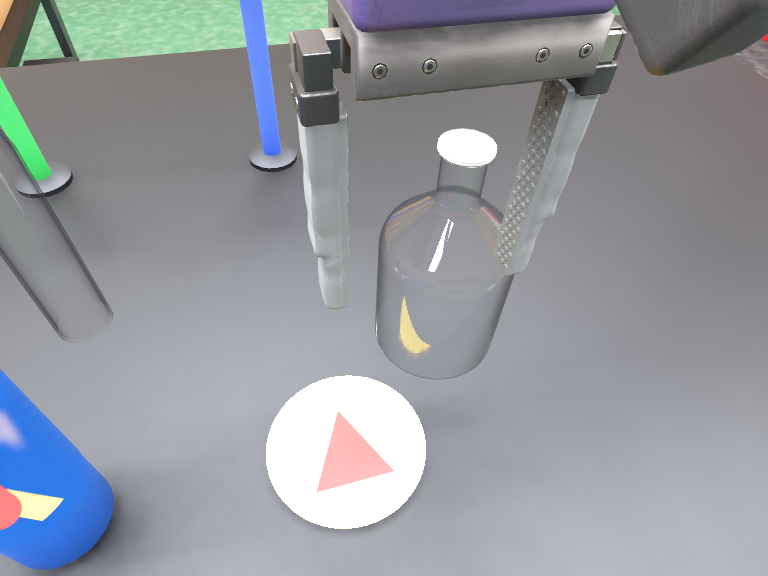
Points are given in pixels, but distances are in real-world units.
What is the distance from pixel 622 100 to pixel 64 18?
2966mm

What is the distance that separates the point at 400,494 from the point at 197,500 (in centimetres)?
12.4

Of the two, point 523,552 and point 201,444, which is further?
point 201,444

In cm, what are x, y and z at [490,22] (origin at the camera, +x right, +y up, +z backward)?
(3.0, 7.6, -14.7)

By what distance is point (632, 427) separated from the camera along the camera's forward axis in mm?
358

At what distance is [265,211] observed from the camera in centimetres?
49.0

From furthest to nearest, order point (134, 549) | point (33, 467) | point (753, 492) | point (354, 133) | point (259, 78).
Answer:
point (354, 133), point (259, 78), point (753, 492), point (134, 549), point (33, 467)

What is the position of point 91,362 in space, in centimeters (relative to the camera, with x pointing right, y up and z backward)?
(-21.2, -5.4, -37.5)

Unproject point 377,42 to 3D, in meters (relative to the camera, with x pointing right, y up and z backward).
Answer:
(-0.002, 0.067, -0.141)

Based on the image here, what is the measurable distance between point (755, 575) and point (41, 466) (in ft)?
1.267

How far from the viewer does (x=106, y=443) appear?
0.336 metres

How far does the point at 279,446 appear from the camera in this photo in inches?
13.23

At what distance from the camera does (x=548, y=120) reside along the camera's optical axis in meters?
0.199

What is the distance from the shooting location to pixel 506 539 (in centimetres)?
30.7

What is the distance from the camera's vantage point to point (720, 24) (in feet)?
0.260

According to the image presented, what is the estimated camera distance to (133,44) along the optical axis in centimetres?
246.3

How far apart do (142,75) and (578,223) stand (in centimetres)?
55.1

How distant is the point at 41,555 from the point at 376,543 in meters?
0.177

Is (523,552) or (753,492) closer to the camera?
(523,552)

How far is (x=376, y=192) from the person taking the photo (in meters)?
0.515

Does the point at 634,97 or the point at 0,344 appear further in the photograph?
the point at 634,97

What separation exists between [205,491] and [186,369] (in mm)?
93

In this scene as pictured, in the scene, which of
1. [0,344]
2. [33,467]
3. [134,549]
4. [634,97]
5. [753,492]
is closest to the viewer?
[33,467]
